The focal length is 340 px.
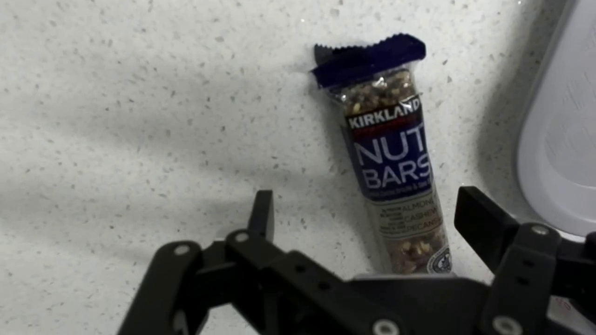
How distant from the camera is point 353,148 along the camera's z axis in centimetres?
15.2

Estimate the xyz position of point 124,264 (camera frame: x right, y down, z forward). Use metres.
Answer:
(-0.106, 0.060, 0.204)

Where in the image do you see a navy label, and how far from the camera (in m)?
(393,172), 0.152 m

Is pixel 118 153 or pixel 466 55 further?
pixel 118 153

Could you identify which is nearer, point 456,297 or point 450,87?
point 456,297

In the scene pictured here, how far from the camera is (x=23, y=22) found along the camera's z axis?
146 mm

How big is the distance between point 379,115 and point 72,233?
183mm

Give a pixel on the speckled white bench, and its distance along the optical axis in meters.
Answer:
(162, 117), 0.163 meters

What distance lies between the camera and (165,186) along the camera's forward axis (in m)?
0.180

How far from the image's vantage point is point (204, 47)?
14.9 centimetres

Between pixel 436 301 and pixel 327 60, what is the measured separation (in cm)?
9.7

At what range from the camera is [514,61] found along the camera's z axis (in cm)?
14.8

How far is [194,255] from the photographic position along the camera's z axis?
10.3cm

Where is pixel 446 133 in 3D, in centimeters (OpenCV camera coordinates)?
(7.0, -1.5, 16.3)

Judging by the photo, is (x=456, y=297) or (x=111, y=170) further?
(x=111, y=170)

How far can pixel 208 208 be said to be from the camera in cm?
18.5

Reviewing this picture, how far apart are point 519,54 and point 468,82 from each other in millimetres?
23

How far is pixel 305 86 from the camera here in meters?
0.155

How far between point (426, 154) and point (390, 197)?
0.025 meters
